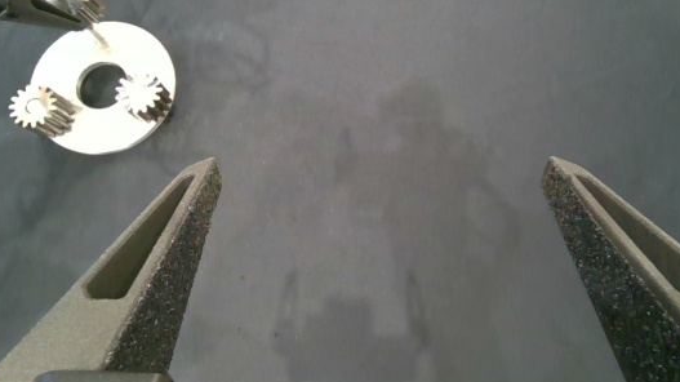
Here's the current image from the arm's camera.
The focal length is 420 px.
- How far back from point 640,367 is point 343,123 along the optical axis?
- The additional distance from the camera to point 343,123, beyond point 640,367, is 32.7 centimeters.
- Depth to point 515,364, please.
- From the lens, point 515,364 is about 36.1 centimeters away.
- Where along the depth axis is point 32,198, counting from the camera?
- Relative to the camera, point 32,198 sits at a depth of 39.3 centimeters.
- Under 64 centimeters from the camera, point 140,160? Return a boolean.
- true
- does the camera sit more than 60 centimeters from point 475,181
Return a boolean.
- false
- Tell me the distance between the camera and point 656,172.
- The distance between the camera and point 656,172 comes out to 39.9 centimeters.
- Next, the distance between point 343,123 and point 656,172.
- Between point 343,123 and point 656,172, the distance is 30.6 centimeters.
